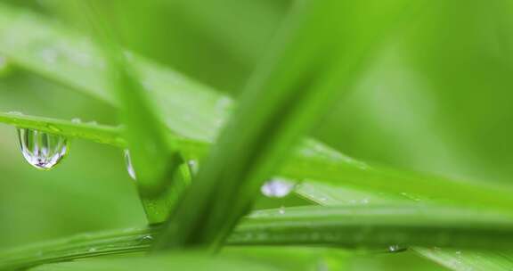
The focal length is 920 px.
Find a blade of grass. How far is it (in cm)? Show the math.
Pixel: (141, 129)
Edges: (91, 3), (169, 211)
Size in pixels = √((169 - 91)² + (211 - 3)²) = 222 px
Physical size ≈ 1.4 cm
Distance = focal length × physical size / size in pixels = 920 × 1.4 / 222 = 5.8 cm
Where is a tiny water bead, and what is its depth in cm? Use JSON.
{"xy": [42, 148], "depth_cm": 8.2}
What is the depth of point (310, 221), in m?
0.06
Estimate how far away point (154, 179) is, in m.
0.06
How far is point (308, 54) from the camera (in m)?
0.06
